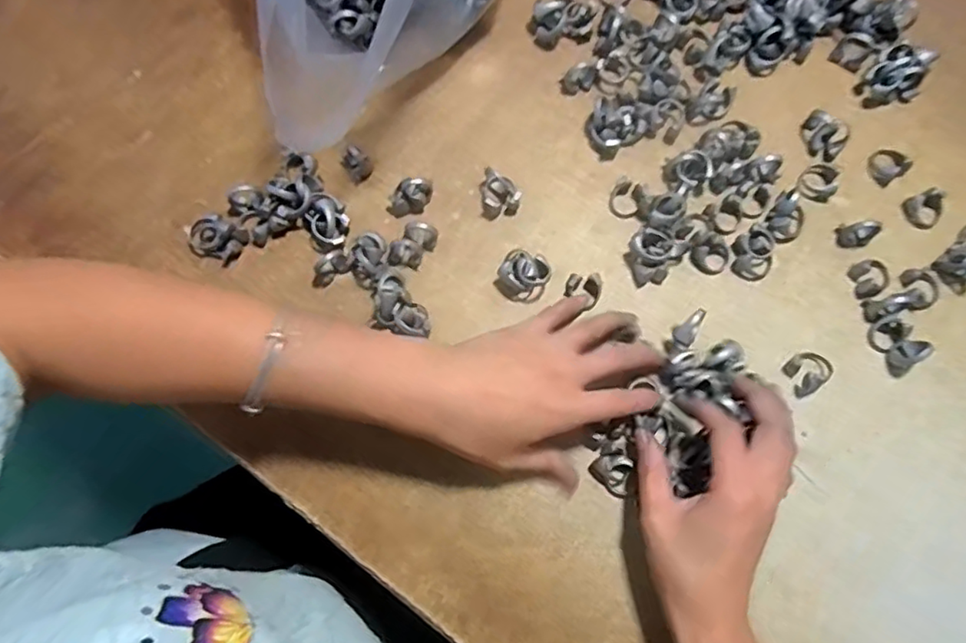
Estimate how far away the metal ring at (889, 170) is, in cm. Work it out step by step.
Opposite edges: (867, 165), (912, 165)
Real span ≈ 3.1 cm
Apparent span = 912 − 867 = 45 px
Focal length ≈ 620 px
Distance = focal length × real span ÷ apparent span = 620 × 3.1 ÷ 45 = 42.7 cm
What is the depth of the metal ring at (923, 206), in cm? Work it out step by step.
Opposite edges: (901, 208), (943, 208)
Real span ≈ 2.9 cm
Apparent span = 943 − 901 = 42 px
Distance = focal length × real span ÷ apparent span = 620 × 2.9 ÷ 42 = 42.8 cm
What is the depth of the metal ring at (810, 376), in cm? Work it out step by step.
Opposite edges: (790, 384), (832, 363)
Real span ≈ 3.0 cm
Apparent span = √((832 − 790)² + (384 − 363)²) = 47 px
Distance = focal length × real span ÷ apparent span = 620 × 3.0 ÷ 47 = 39.6 cm
